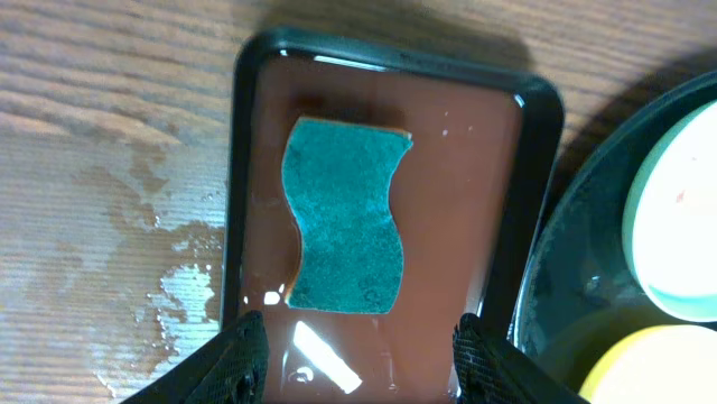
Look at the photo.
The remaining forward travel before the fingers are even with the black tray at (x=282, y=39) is 139 millimeters.
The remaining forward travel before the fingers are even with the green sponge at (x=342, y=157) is 127 millimeters.
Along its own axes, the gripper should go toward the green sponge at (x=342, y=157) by 10 millimeters left and 3 millimeters up.
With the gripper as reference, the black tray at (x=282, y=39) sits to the left.
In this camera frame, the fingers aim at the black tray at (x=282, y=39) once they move up.
